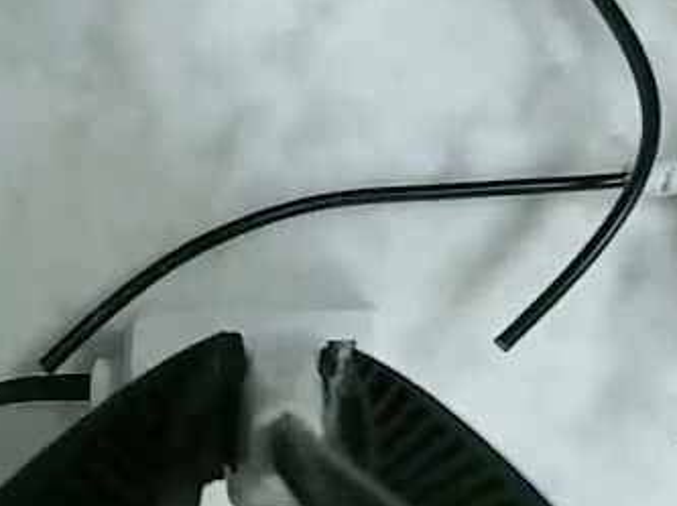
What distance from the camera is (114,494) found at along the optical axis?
3.89 inches

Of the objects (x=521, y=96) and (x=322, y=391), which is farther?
(x=521, y=96)

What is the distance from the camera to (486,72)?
0.21m

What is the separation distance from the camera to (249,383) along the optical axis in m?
0.13

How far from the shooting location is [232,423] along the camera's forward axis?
12.5 centimetres

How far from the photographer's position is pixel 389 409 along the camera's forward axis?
0.12 meters

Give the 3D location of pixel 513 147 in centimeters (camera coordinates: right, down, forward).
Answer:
(3.8, -2.3, 20.4)

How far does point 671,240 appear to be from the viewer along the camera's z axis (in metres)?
0.20

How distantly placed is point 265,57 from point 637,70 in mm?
80

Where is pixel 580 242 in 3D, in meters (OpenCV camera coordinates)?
(0.051, -0.002, 0.199)

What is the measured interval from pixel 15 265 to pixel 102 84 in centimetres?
4.5

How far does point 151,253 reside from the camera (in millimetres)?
195

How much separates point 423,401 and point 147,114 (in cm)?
11.1

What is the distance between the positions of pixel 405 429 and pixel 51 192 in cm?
11.4

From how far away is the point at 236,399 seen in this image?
4.98 inches

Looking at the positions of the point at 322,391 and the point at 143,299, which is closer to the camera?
the point at 322,391

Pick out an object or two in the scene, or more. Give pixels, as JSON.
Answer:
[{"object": "small white block", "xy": [238, 324]}]

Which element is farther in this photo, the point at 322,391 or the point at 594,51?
the point at 594,51
